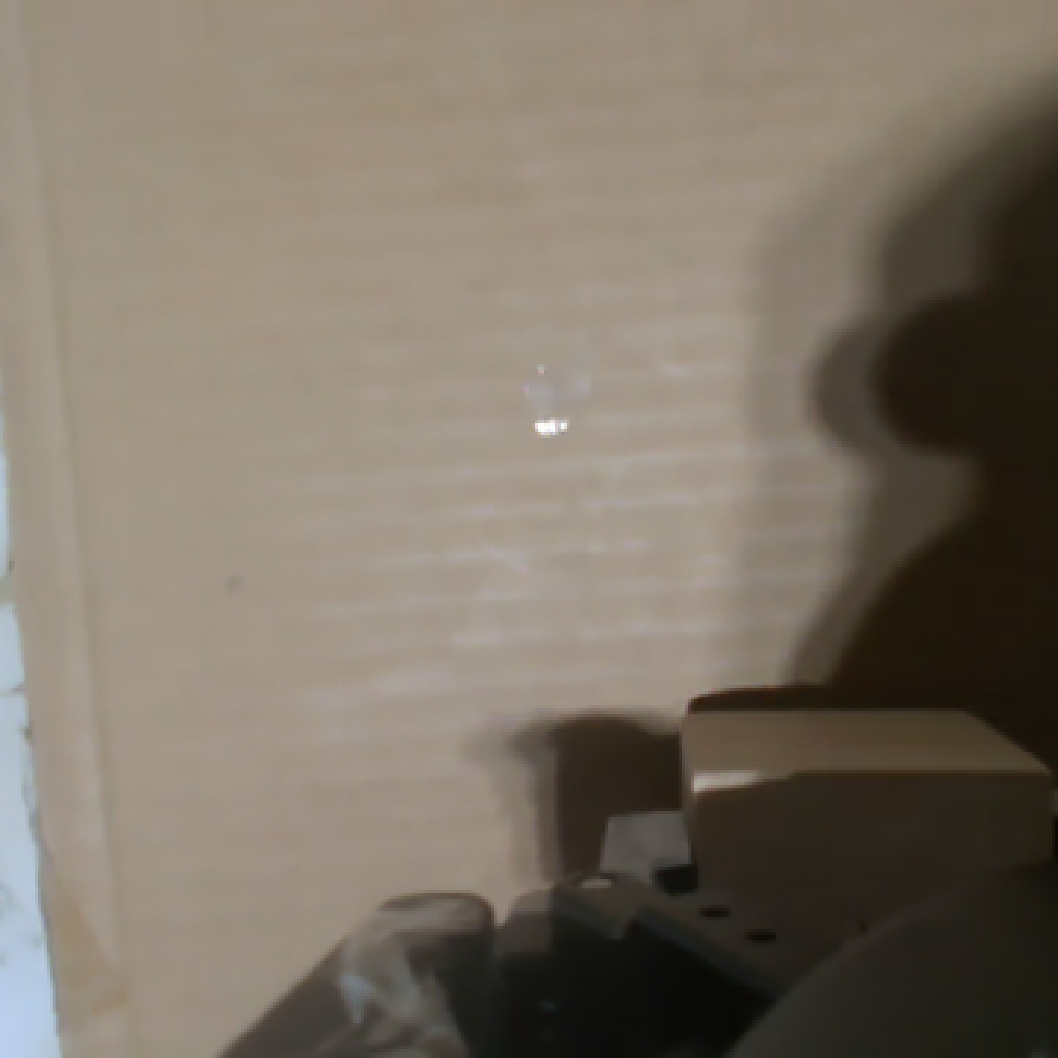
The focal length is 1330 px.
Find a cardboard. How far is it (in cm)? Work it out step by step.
Pixel: (856, 809)
Endpoints: (690, 827), (1055, 819)
Apparent span = sqrt((1055 - 690)**2 + (827 - 819)**2) = 365 px
Physical span ~ 4.5 cm
Distance from the camera = focal length * physical span / apparent span = 1330 * 4.5 / 365 = 16.4 cm
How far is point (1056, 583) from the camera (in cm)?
24.3
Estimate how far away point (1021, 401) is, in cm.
24.1
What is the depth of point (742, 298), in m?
0.242
